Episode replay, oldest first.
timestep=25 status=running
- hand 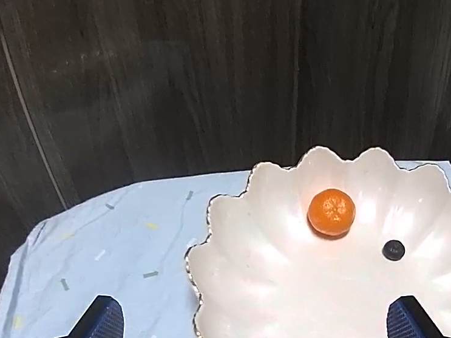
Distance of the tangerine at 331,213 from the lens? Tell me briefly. Close to 34.8 cm.
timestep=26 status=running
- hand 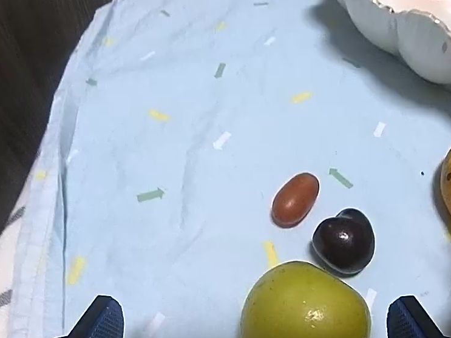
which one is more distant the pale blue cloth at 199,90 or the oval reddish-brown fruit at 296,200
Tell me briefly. Farther: the pale blue cloth
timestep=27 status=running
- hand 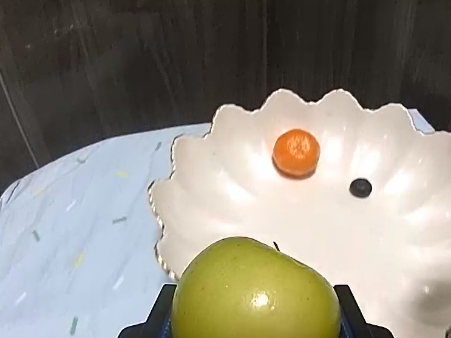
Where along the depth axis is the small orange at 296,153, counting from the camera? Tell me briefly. Estimated at 35.3 cm.
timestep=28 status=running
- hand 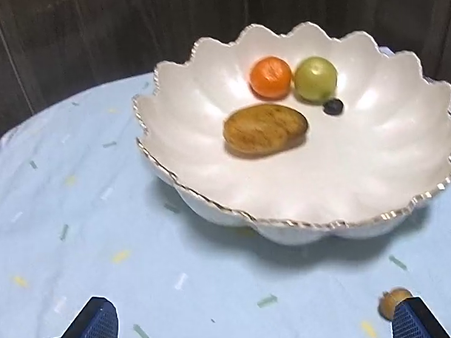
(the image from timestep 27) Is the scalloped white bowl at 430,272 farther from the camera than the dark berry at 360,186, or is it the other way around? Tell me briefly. Looks like the dark berry.
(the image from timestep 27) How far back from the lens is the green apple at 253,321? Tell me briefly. It's 8.0 cm away.
